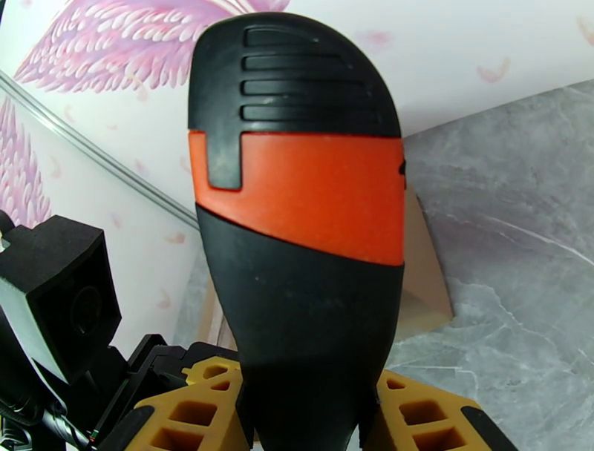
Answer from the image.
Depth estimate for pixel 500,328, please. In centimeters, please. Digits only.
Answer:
29.2
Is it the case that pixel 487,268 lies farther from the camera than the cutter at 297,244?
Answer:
yes
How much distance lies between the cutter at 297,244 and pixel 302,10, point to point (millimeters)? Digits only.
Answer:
462
